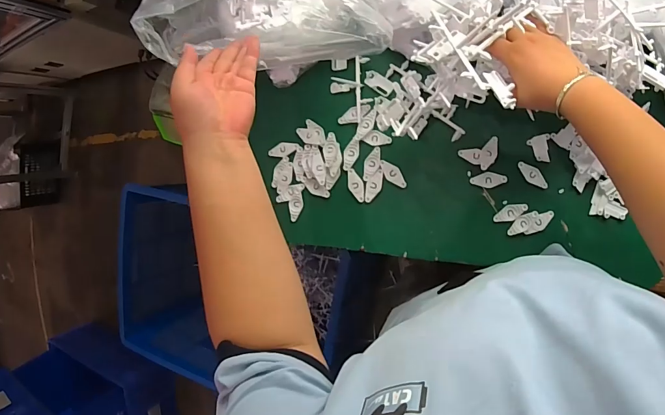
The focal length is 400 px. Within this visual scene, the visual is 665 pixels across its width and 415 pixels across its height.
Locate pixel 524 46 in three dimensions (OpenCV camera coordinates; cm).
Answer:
(19.6, -18.3, 37.4)

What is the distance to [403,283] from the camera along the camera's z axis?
1.342 metres

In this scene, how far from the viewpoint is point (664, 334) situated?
165mm

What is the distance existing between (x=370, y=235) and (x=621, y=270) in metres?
0.411

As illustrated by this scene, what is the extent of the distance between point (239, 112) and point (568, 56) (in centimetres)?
34.1

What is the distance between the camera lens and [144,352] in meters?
1.169

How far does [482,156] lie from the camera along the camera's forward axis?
1.846 feet

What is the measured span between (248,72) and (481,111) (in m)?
0.345

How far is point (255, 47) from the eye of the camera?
0.404 m

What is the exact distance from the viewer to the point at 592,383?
17.3 cm

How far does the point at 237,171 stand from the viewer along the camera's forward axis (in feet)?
1.183

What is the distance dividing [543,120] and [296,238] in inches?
17.21

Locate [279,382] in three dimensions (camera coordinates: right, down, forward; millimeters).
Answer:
(-47, 136, 296)

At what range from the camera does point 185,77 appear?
13.80 inches

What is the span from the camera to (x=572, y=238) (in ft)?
1.737

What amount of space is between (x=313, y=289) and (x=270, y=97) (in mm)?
692

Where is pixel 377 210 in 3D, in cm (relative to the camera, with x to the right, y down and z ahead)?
(7.0, 0.5, 62.3)
